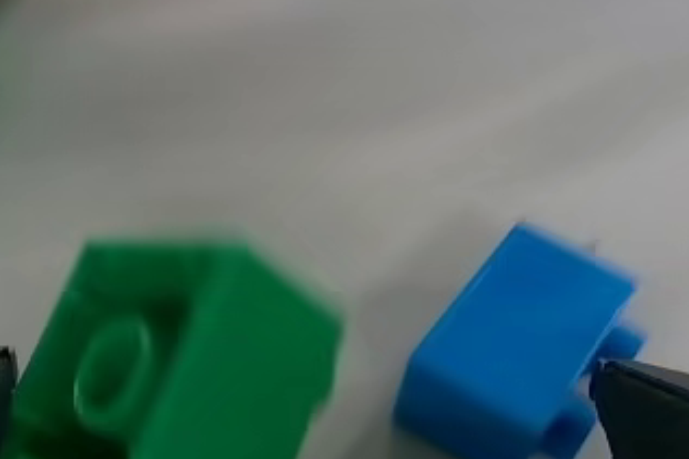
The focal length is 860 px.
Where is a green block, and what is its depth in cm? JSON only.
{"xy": [177, 379], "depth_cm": 9.2}
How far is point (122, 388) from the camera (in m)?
0.10
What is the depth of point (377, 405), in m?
0.13
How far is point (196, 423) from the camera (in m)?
0.09
